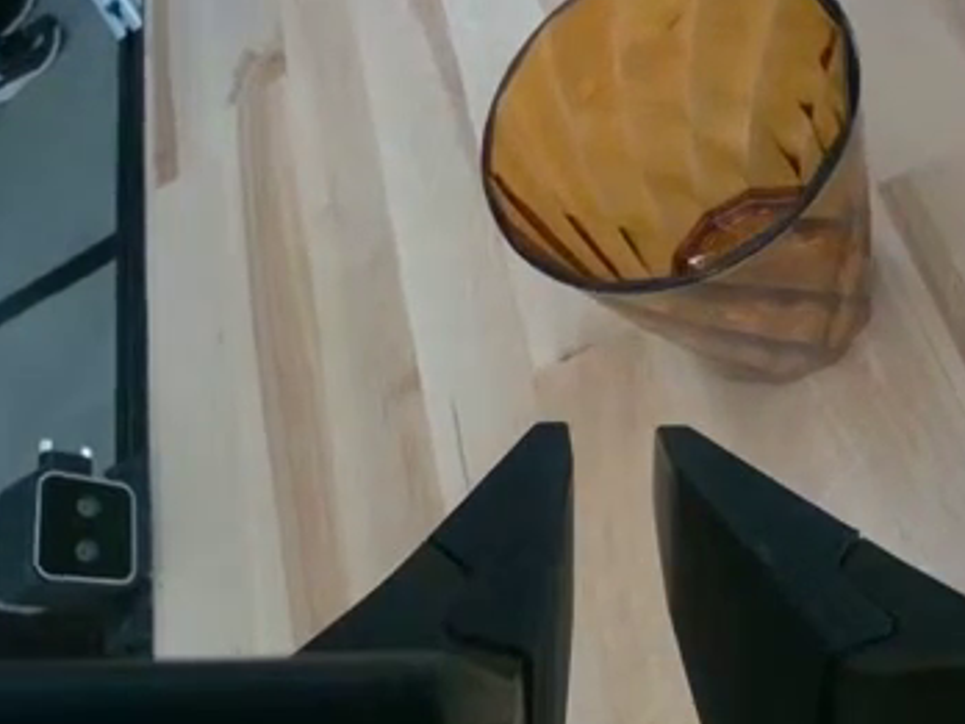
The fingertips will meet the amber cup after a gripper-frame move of 26 millimeters right, 10 millimeters up and 175 millimeters forward.
